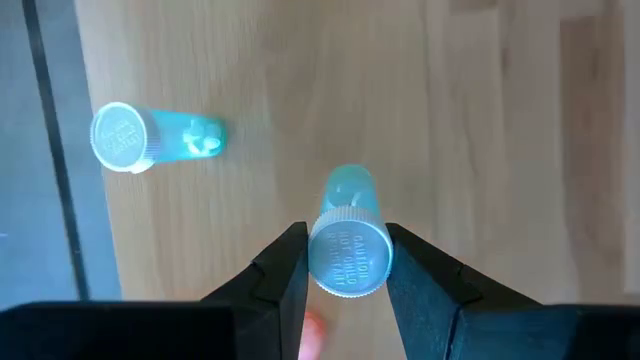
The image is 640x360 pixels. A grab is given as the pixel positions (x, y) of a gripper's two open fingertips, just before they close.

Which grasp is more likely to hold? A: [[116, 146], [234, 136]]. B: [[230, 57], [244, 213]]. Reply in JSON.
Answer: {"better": "A", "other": "misses"}

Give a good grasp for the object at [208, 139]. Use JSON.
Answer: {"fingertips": [[168, 83], [174, 189]]}

